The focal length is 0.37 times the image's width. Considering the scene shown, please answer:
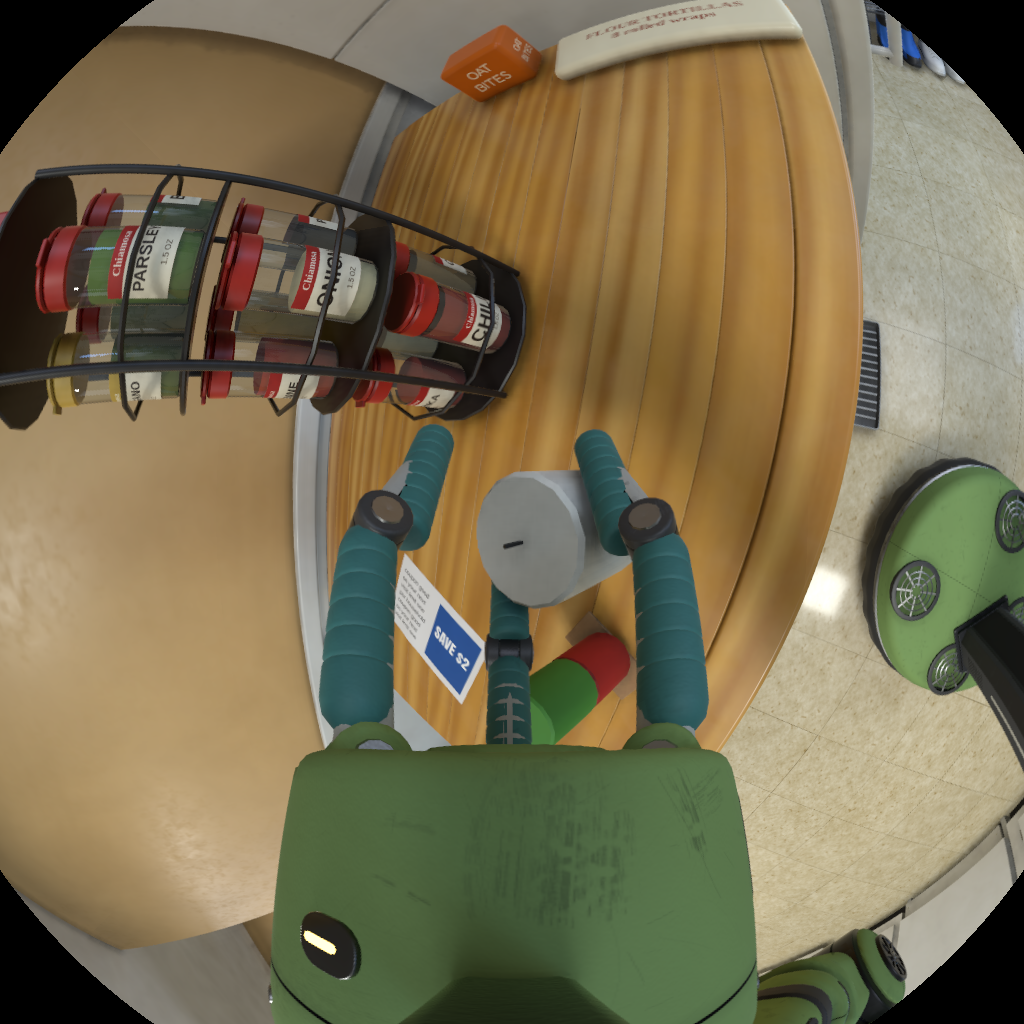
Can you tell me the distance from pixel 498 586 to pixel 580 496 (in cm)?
4.2

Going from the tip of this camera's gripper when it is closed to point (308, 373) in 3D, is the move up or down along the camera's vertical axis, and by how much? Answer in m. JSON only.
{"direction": "up", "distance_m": 0.074}

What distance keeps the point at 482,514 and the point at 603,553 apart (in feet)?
0.138

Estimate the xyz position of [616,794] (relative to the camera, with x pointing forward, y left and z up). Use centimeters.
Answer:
(3.0, -1.1, -2.9)

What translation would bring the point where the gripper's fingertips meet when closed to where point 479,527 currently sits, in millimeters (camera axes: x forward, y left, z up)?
(-2, 11, -10)

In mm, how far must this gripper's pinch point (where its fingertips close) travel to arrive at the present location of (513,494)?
13

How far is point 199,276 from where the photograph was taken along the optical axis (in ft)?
0.351

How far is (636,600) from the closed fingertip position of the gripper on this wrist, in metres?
0.065

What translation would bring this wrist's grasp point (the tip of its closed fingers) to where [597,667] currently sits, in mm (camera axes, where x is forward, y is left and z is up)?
(95, -55, -105)

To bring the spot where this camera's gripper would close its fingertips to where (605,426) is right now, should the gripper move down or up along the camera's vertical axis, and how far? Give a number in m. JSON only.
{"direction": "up", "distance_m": 0.055}

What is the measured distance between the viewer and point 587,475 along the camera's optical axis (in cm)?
11.0

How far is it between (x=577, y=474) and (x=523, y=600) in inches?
1.78

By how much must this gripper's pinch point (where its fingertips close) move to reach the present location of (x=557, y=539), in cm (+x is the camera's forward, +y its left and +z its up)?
(-2.3, -1.3, -1.3)

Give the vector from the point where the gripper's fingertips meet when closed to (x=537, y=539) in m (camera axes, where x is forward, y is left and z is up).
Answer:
(-0.018, -0.007, -0.013)

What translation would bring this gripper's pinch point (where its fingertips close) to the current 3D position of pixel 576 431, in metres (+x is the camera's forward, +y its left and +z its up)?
(0.140, -0.047, 0.054)

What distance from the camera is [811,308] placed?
0.485 ft

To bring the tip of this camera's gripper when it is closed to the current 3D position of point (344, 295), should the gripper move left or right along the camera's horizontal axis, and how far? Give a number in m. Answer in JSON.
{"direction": "left", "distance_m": 0.097}

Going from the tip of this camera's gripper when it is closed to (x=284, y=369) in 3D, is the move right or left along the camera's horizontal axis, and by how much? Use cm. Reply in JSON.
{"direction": "left", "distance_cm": 12.5}

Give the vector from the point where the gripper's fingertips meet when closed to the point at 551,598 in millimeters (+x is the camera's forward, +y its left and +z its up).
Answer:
(-19, -12, -31)

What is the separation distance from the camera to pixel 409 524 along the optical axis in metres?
0.084
